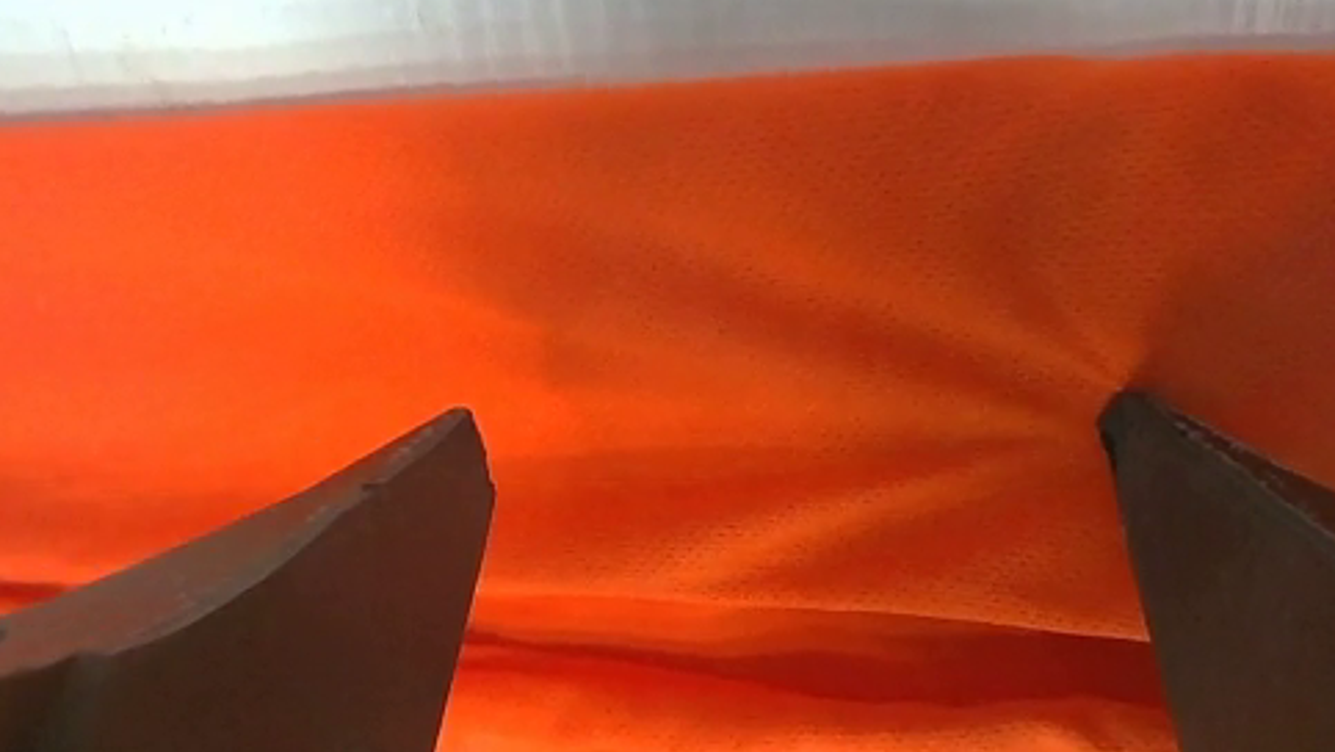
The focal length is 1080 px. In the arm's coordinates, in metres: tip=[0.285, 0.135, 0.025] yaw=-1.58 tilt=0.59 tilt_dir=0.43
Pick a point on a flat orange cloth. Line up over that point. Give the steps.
Flat orange cloth: pixel (753, 228)
Where the gripper would land: (815, 400)
Offset right in the picture ≈ -0.008 m
Offset up in the picture ≈ 0.026 m
Picture right, in the arm's axes = (cos(yaw), sin(yaw)) = (cos(-1.58), sin(-1.58)) = (-0.009, -1.000)
Picture up, in the arm's axes = (-sin(yaw), cos(yaw)) = (1.000, -0.009)
Move = offset right × picture right + offset up × picture up = -0.008 × (-0.009, -1.000) + 0.026 × (1.000, -0.009) = (0.026, 0.008) m
Target = tip + move = (0.285, 0.135) + (0.026, 0.008) = (0.311, 0.143) m
Distance to move = √(0.026² + 0.008²) = 0.027 m
Already lined up (within 0.02 m)? 0.027 ≥ 0.02, so no
